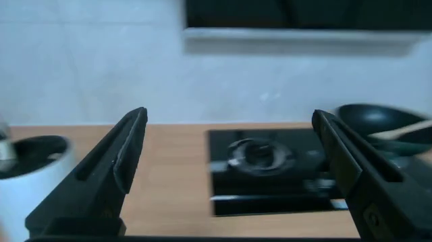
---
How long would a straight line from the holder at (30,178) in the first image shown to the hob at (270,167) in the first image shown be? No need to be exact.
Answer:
0.61m
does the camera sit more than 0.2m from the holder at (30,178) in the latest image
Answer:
Yep
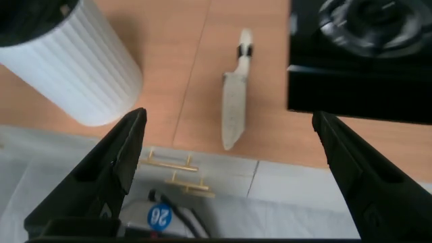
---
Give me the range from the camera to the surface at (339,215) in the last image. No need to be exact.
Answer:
1.02m
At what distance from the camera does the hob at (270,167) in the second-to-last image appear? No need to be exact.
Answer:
0.71m
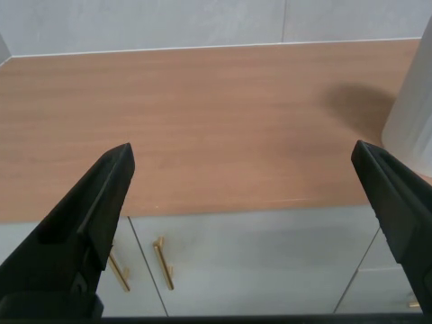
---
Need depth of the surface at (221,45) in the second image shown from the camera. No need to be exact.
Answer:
0.50m
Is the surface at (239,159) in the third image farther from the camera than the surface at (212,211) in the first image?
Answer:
Nope
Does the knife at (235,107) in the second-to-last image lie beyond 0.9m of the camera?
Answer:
Nope
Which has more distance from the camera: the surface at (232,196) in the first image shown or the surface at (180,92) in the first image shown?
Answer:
The surface at (180,92) in the first image shown
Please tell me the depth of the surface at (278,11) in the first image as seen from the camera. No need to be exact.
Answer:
0.73m
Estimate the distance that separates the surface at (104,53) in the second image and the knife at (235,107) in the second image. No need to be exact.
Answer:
0.24m
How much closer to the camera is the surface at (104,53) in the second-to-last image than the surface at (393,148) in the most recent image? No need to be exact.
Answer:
0.12m
